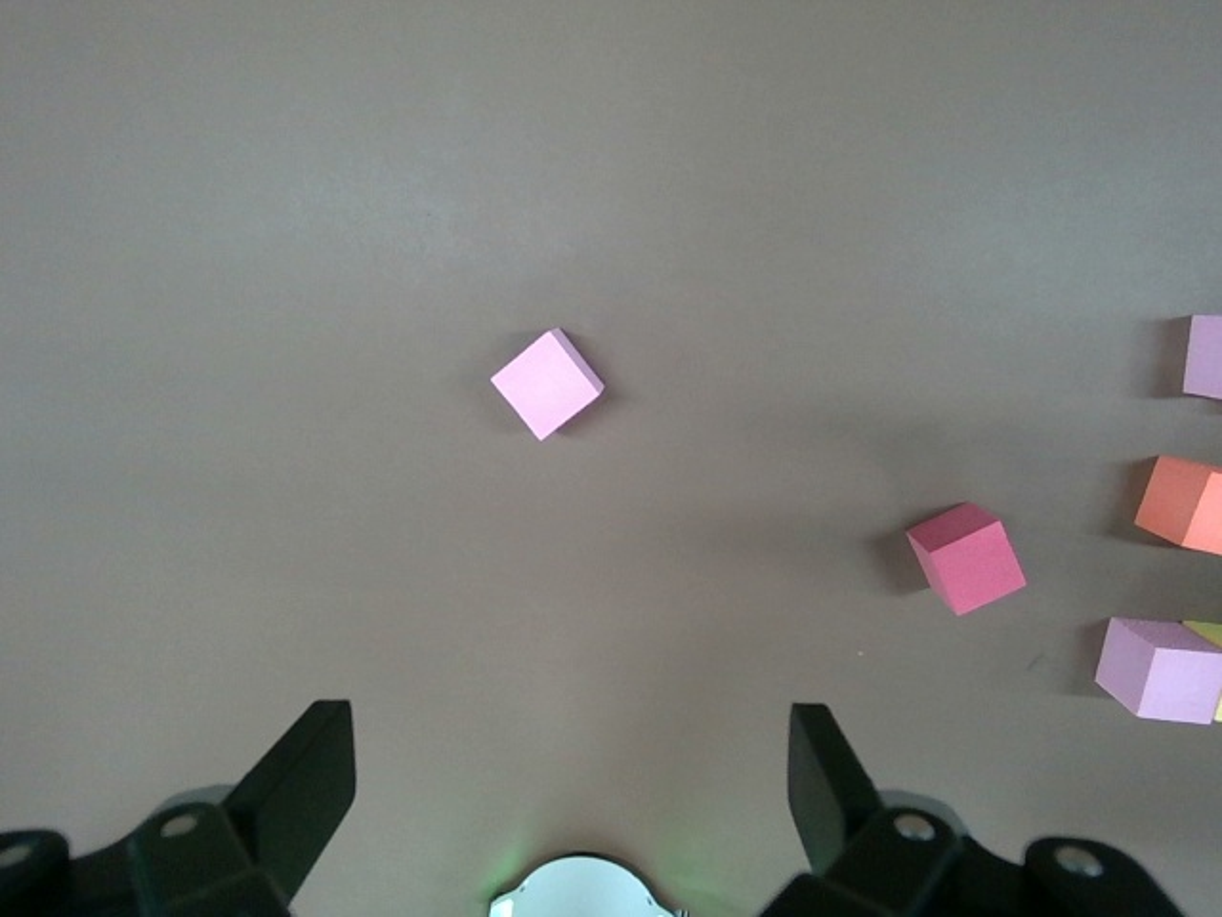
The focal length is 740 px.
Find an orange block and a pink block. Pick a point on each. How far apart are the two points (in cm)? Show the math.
Orange block: at (1180, 505), depth ≈ 57.9 cm
Pink block: at (1159, 669), depth ≈ 59.1 cm
Gap across the image ≈ 13.3 cm
Depth gap = 59.1 - 57.9 = 1.2 cm
Total distance = sqrt(gap across the image^2 + depth gap^2) = sqrt(13.3^2 + 1.2^2) = 13.4 cm
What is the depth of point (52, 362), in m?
0.638
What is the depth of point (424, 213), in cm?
59.8
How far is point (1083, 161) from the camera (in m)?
0.568
